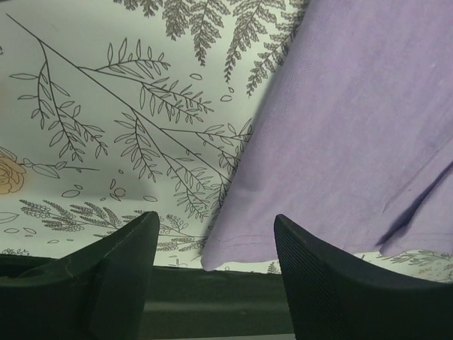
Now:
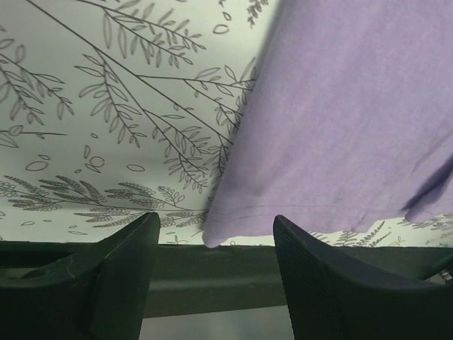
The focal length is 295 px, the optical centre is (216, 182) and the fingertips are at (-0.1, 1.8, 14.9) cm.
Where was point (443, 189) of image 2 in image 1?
[409, 226]
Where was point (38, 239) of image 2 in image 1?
[59, 256]
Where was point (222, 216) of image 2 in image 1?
[220, 243]
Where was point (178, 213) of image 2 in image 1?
[182, 239]
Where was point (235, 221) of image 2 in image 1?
[230, 248]
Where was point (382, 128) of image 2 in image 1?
[355, 174]
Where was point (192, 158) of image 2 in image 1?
[197, 193]
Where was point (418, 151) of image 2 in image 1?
[387, 193]
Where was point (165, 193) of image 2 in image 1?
[172, 220]
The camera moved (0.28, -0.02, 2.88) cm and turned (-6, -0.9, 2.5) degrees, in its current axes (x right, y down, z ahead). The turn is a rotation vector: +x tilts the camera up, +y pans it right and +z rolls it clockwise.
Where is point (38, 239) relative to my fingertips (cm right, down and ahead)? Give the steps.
In image 1: (59, 256)
Lens distortion: small
Corrected for the turn = (59, 256) rotated by (6, 0.9, -2.5) degrees = (71, 230)
Shift in x = 71 - 38 = 33 px
Pixels from centre = 71 - 216 = -145 px
Depth = (focal length * move right - pixels from centre * move ahead) / shift = (295 * 0.28 - (-145) * 2.88) / 33 = (82.6 - (-417.6)) / 33 = 500.2 / 33 = 15.2 cm
Right of the camera = (x - centre x) * depth / focal length = (38 - 216) * 15.2 / 295 = -9.2 cm
Down from the camera = (y - centre y) * depth / focal length = (239 - 182) * 15.2 / 295 = 2.9 cm
From the fingertips = (right, down, depth) - fingertips = (-9.2, 2.9, 15.2) - (-0.1, 1.8, 14.9) = (-9.1, 1.1, 0.3) cm
Is that point where the fingertips would close? no
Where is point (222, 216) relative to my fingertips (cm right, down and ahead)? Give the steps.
In image 1: (220, 243)
Lens distortion: small
Corrected for the turn = (220, 243) rotated by (6, 0.9, -2.5) degrees = (226, 211)
Shift in y = 211 - 216 = -5 px, too small to triangulate
Depth: about 16.6 cm
Right of the camera = (x - centre x) * depth / focal length = (222 - 216) * 16.6 / 295 = 0.3 cm
Down from the camera = (y - centre y) * depth / focal length = (216 - 182) * 16.6 / 295 = 1.9 cm
From the fingertips = (right, down, depth) - fingertips = (0.3, 1.9, 16.6) - (-0.1, 1.8, 14.9) = (0.4, 0.1, 1.7) cm
Is that point where the fingertips would close? maybe
